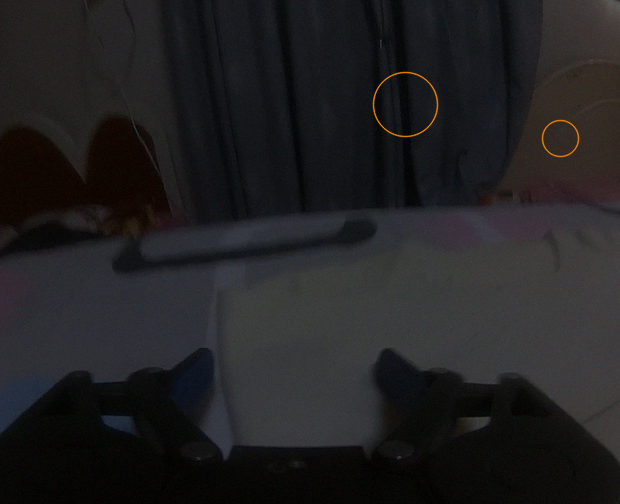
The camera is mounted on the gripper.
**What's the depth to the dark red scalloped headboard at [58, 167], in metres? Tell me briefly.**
1.039 m.

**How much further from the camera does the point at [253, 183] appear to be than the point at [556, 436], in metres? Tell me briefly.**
1.055 m.

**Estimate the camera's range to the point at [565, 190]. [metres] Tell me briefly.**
Around 1.168 m.

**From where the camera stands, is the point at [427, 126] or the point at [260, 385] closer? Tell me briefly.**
The point at [260, 385] is closest.

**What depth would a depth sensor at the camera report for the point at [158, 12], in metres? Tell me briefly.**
About 0.894 m from the camera.

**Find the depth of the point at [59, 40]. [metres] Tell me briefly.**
That's 0.852 m.

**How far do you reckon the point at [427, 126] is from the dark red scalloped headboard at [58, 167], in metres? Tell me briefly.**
My estimate is 1.413 m.

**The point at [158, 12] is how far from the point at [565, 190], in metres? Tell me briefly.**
Estimated: 1.807 m.

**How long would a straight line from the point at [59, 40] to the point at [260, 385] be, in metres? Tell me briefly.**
That's roughly 1.521 m.

